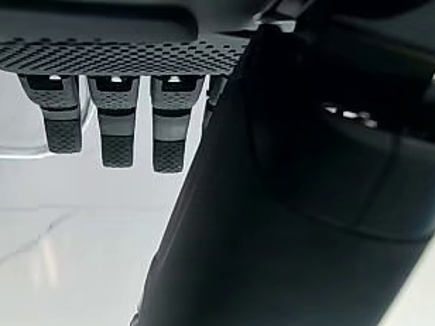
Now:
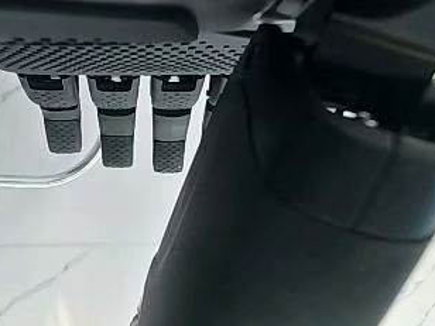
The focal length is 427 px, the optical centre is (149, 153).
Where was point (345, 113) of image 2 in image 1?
on the gripper
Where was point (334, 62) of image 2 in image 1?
on the gripper
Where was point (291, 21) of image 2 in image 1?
on the gripper
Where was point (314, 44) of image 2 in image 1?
on the gripper
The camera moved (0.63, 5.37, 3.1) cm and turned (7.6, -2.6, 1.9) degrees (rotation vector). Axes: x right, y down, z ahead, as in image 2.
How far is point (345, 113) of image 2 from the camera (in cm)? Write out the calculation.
In image 1: it moves with the camera, so can't triangulate
Depth ≈ 5.2 cm
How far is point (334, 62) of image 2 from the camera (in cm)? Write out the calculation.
In image 1: it moves with the camera, so can't triangulate
Depth ≈ 5.5 cm
